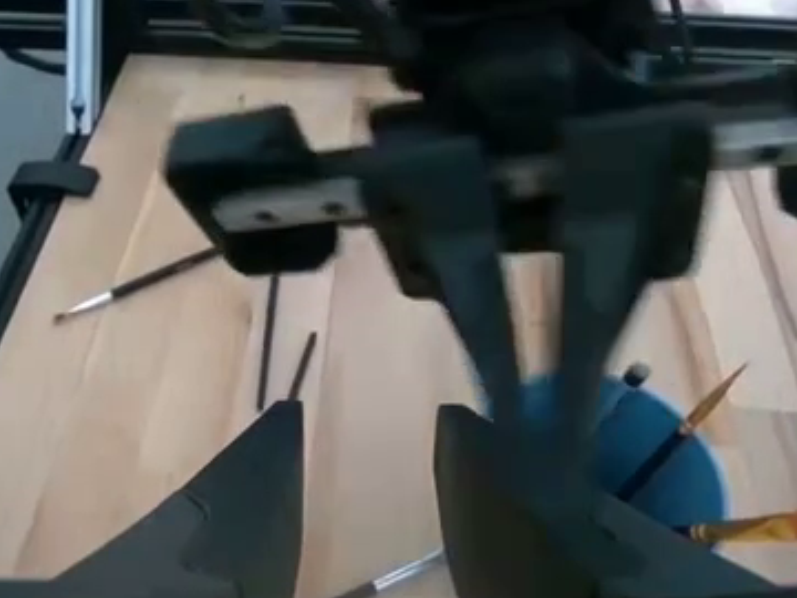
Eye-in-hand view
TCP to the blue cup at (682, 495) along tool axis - 12.6 cm.
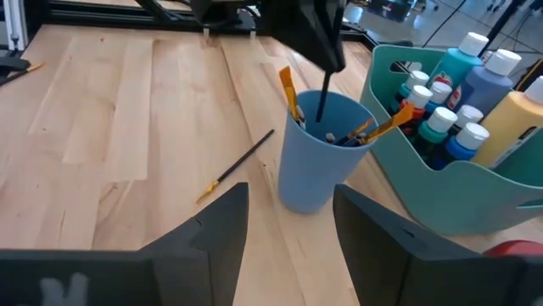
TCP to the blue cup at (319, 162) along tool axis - 12.8 cm.
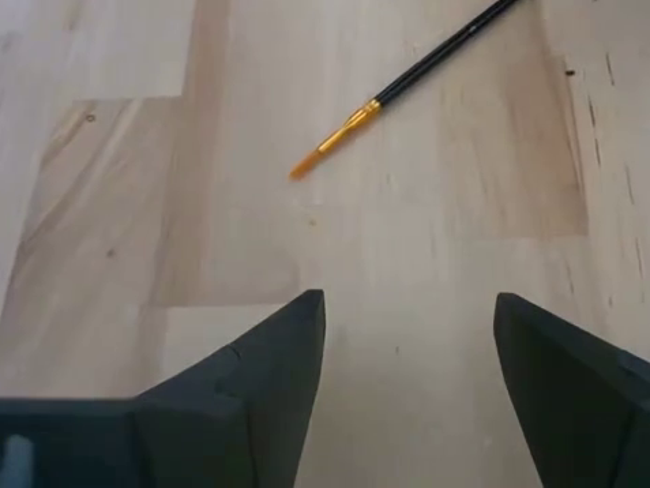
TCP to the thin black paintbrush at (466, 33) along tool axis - 9.0 cm.
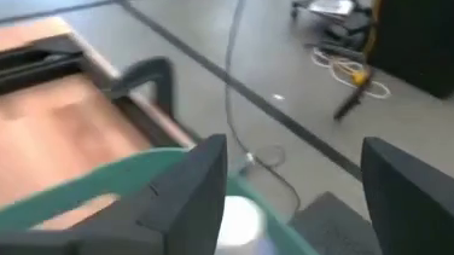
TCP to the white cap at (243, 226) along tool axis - 4.4 cm.
